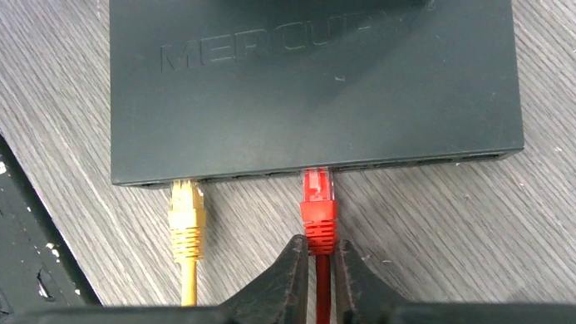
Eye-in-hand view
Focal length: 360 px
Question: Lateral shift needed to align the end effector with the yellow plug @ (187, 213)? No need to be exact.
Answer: Left by 0.06 m

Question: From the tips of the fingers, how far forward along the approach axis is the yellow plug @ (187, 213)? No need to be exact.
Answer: 0.01 m

